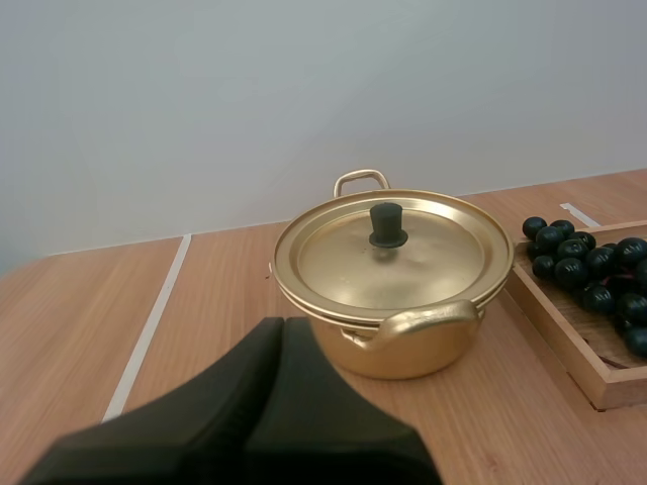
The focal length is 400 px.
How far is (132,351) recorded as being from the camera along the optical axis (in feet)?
1.079

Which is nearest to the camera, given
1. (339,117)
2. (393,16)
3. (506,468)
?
(506,468)

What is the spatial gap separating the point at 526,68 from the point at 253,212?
1.162 feet

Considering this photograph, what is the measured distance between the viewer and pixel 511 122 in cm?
46.1

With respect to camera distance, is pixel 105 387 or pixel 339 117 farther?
pixel 339 117

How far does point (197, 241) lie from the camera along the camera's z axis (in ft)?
1.577

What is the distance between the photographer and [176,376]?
0.299 m

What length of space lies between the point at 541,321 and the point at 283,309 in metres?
0.208

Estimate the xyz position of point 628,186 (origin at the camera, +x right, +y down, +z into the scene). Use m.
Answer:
(0.360, -0.067, 0.471)

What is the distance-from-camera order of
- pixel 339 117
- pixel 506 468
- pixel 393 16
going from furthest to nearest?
pixel 339 117
pixel 393 16
pixel 506 468

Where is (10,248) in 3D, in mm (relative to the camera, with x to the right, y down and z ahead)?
(-401, 8, 488)

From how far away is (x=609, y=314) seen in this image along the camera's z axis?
26.7cm

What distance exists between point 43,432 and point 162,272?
0.191 m

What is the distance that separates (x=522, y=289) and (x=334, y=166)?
25.1cm

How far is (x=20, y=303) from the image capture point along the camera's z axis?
41.1 centimetres

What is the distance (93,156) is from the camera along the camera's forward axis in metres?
0.436

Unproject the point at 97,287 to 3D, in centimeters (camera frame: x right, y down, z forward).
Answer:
(-25.1, 5.0, 42.1)

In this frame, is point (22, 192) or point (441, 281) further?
point (22, 192)

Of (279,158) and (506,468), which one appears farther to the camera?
(279,158)

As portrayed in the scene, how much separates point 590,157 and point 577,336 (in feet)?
1.109

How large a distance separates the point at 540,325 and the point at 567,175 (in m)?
0.300

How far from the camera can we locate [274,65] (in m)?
0.404

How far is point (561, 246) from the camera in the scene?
306 mm
